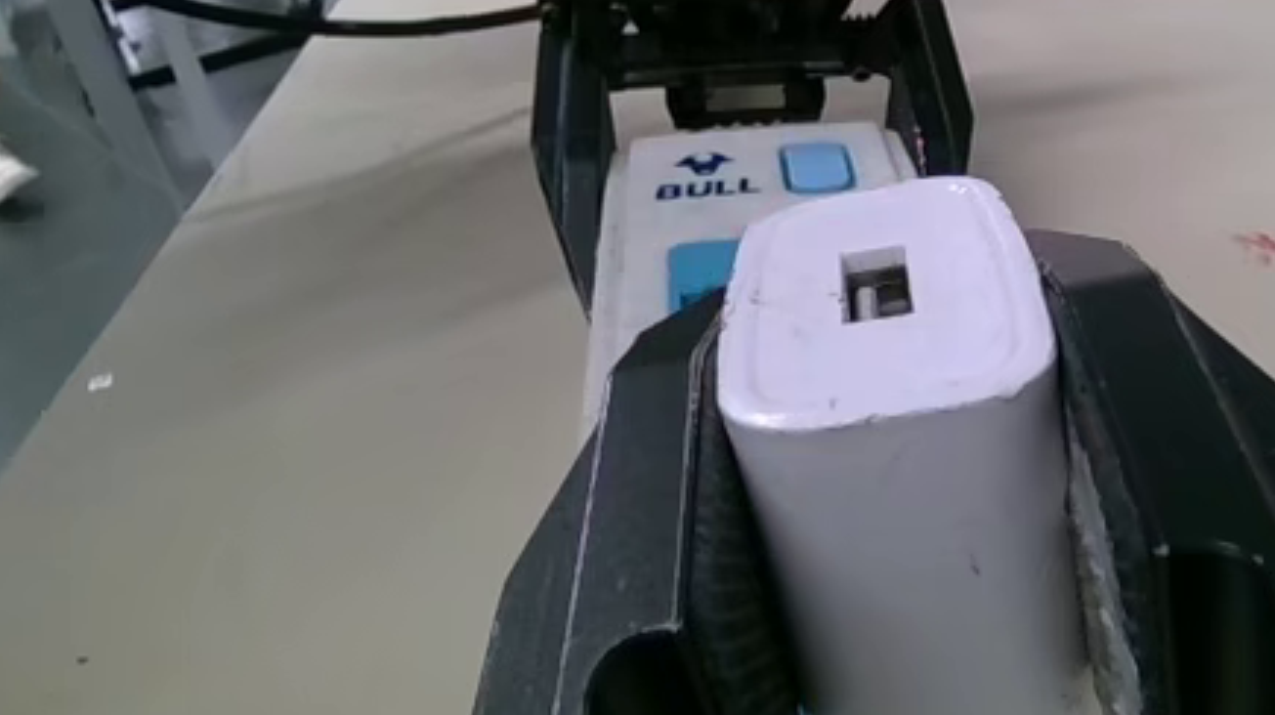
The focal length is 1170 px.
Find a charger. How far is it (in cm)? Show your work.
Position in the image: (898, 449)
Edges: (763, 527), (1065, 488)
Apparent span = √((1065 − 763)² + (527 − 488)²) = 305 px
Actual span ≈ 2.0 cm
Distance from the camera = focal length × actual span / apparent span = 1170 × 2.0 / 305 = 7.7 cm
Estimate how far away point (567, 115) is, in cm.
22.7
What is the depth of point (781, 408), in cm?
7.3
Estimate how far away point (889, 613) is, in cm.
7.7
